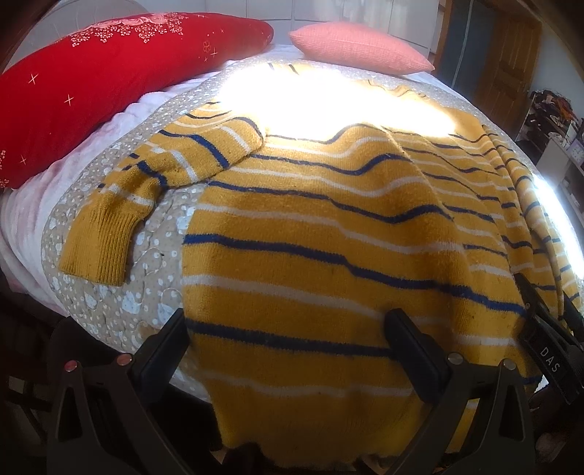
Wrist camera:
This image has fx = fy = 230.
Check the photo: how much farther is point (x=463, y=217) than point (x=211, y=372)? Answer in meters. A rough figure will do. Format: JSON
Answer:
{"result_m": 0.04}
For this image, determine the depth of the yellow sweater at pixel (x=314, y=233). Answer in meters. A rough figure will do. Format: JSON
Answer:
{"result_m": 0.11}
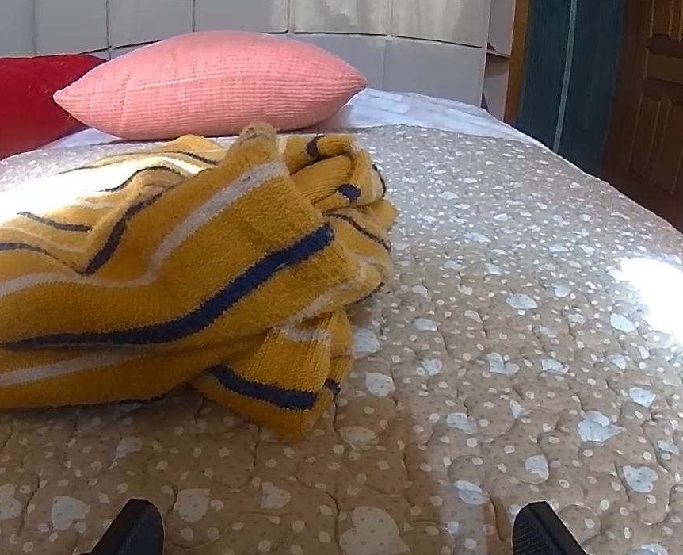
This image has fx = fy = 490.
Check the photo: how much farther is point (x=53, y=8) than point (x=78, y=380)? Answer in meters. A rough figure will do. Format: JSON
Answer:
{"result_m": 1.66}
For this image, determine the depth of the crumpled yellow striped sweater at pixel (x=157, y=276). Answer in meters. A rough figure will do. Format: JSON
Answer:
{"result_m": 0.12}
